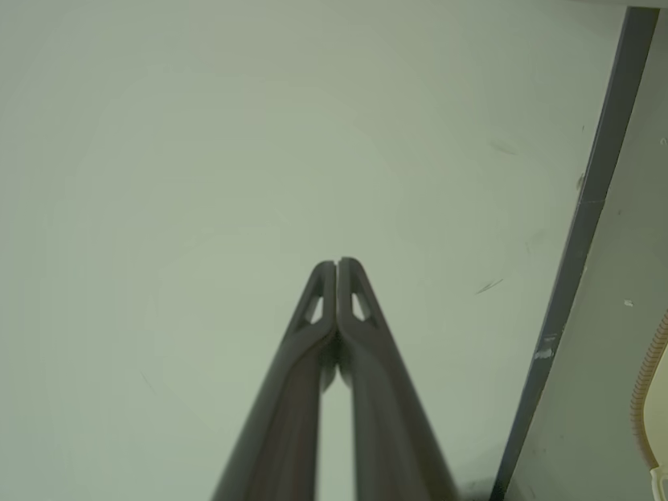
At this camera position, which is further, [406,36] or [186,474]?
[186,474]

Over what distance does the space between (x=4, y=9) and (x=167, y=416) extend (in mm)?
692

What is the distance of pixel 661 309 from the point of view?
0.550m

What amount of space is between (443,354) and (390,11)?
600 millimetres

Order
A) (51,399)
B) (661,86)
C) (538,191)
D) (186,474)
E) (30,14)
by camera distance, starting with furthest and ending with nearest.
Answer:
(186,474)
(51,399)
(538,191)
(661,86)
(30,14)

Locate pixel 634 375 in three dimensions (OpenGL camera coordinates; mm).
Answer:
(461, -192, -616)

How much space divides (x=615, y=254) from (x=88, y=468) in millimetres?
1087

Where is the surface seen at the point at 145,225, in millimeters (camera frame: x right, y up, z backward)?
(-262, 34, -544)

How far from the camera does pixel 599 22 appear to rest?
0.482 m

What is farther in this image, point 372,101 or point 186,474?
point 186,474

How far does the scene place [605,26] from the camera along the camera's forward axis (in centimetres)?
48.6

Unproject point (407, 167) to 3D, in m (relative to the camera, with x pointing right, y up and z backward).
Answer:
(0.100, 0.113, -0.555)

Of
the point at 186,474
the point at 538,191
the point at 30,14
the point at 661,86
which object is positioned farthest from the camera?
the point at 186,474

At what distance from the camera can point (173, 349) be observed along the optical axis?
26.66 inches

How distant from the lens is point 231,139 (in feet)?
1.634

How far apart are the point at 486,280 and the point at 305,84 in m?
0.442

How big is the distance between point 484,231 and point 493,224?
16mm

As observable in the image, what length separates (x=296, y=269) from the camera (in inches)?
24.52

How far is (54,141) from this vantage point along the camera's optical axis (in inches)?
18.18

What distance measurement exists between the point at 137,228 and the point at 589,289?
0.731 meters

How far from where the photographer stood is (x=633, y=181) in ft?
1.847

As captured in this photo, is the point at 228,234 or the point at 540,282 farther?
the point at 540,282

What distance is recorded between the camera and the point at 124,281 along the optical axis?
587 millimetres
